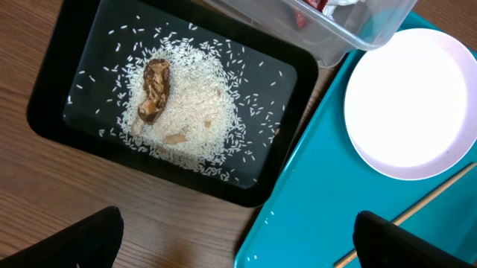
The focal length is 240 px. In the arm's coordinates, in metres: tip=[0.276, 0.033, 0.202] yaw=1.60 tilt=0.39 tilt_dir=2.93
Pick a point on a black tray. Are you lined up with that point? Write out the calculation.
Black tray: pixel (90, 71)
Spot straight below the gripper: (221, 148)
Gap right in the picture ≈ -0.153 m
Gap up in the picture ≈ 0.092 m
Picture right, in the arm's axes = (cos(yaw), sin(yaw)) = (cos(1.60), sin(1.60)) = (-0.029, 1.000)
Picture up, in the arm's axes = (-sin(yaw), cos(yaw)) = (-1.000, -0.029)
Move = gap right × picture right + gap up × picture up = -0.153 × (-0.029, 1.000) + 0.092 × (-1.000, -0.029) = (-0.088, -0.156) m
Goal = tip + move = (0.276, 0.033) + (-0.088, -0.156) = (0.188, -0.123) m
Distance to move = √((-0.088)² + (-0.156)²) = 0.179 m
Lined up (within 0.02 m)? 0.179 ≥ 0.02, so no
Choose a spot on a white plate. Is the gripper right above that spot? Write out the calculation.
White plate: pixel (406, 105)
Spot straight below the gripper: (221, 148)
Gap right in the picture ≈ 0.239 m
Gap up in the picture ≈ 0.056 m
Picture right, in the arm's axes = (cos(yaw), sin(yaw)) = (cos(1.60), sin(1.60)) = (-0.029, 1.000)
Picture up, in the arm's axes = (-sin(yaw), cos(yaw)) = (-1.000, -0.029)
Move = gap right × picture right + gap up × picture up = 0.239 × (-0.029, 1.000) + 0.056 × (-1.000, -0.029) = (-0.063, 0.237) m
Goal = tip + move = (0.276, 0.033) + (-0.063, 0.237) = (0.213, 0.270) m
Distance to move = √((-0.063)² + 0.237²) = 0.245 m
Lined up (within 0.02 m)? 0.245 ≥ 0.02, so no
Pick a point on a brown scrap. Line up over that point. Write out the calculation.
Brown scrap: pixel (154, 88)
Spot straight below the gripper: (221, 148)
Gap right in the picture ≈ -0.074 m
Gap up in the picture ≈ 0.069 m
Picture right, in the arm's axes = (cos(yaw), sin(yaw)) = (cos(1.60), sin(1.60)) = (-0.029, 1.000)
Picture up, in the arm's axes = (-sin(yaw), cos(yaw)) = (-1.000, -0.029)
Move = gap right × picture right + gap up × picture up = -0.074 × (-0.029, 1.000) + 0.069 × (-1.000, -0.029) = (-0.067, -0.076) m
Goal = tip + move = (0.276, 0.033) + (-0.067, -0.076) = (0.209, -0.043) m
Distance to move = √((-0.067)² + (-0.076)²) = 0.101 m
Lined up already (within 0.02 m)? 0.101 ≥ 0.02, so no
